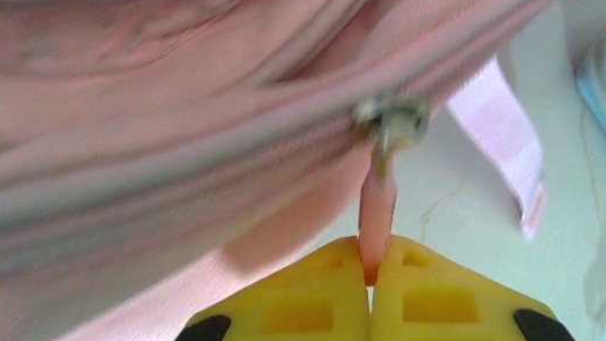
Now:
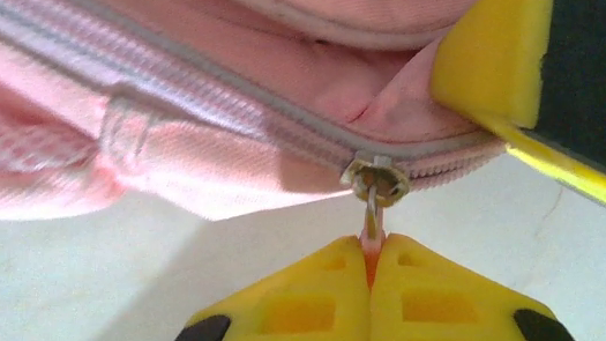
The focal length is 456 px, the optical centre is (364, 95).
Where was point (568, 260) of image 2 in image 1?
hidden
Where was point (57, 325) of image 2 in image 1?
out of view
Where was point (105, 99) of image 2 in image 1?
out of view
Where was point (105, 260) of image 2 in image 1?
out of view
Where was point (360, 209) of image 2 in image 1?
hidden
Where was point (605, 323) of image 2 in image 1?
out of view
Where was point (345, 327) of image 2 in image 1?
on the gripper
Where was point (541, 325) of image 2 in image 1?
on the gripper
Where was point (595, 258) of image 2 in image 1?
hidden
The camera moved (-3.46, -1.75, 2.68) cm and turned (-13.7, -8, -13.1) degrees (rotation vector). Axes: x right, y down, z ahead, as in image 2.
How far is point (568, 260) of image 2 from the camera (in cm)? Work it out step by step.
Match in image 1: hidden, so can't triangulate
Depth by eye ≈ 18.2 cm
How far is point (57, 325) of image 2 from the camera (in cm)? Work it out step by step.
Match in image 1: out of view, so can't triangulate
Depth by eye ≈ 13.6 cm
